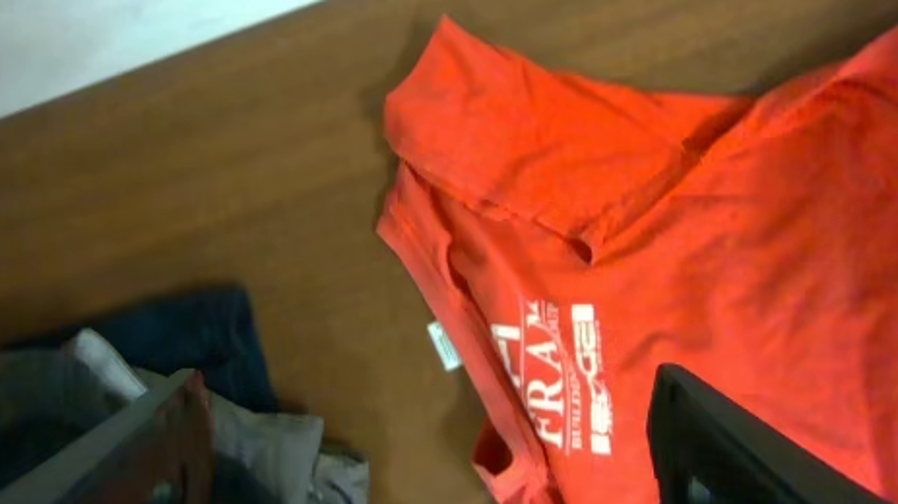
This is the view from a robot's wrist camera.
Question: If the robot picked up the small white tag @ [452, 361], which horizontal direction would it need to carry it to reach the red shirt @ [788, 241]? Answer in JSON.
Answer: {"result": "right"}

Question: If the robot picked up the red shirt @ [788, 241], which way would it have to carry it in the image to reach the small white tag @ [452, 361], down or up? Answer in JSON.
Answer: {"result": "down"}

